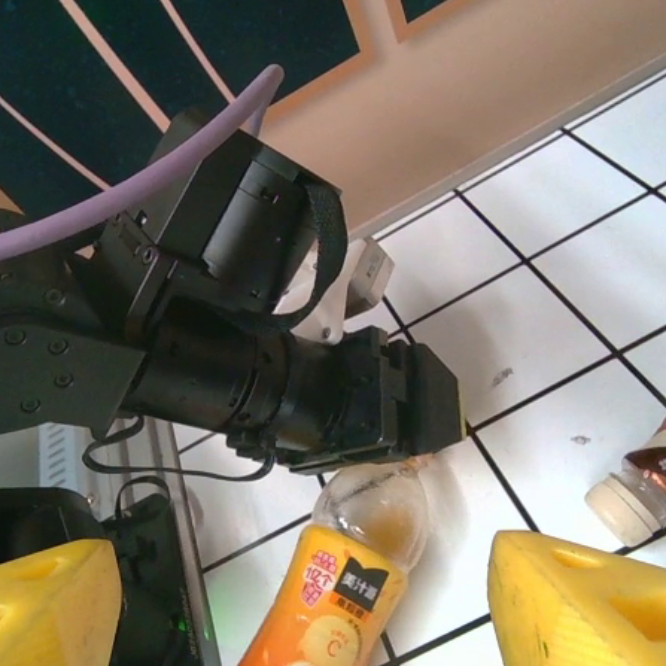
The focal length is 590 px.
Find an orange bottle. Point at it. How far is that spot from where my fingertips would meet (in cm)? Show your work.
Where the fingertips would meet: pixel (300, 566), depth ≈ 9.3 cm
Orange bottle: pixel (362, 543), depth ≈ 29.8 cm
Forward = object depth - fingertip depth = 29.8 - 9.3 = 20.5 cm
Right of the fingertips ≈ 3.6 cm
Down from the fingertips ≈ 6.4 cm
Straight-line distance = sqrt(forward^2 + right^2 + down^2) = sqrt(20.5^2 + 3.6^2 + 6.4^2) = 21.8 cm
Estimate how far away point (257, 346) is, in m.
0.25
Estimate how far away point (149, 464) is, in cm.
46.3
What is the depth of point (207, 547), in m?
0.40
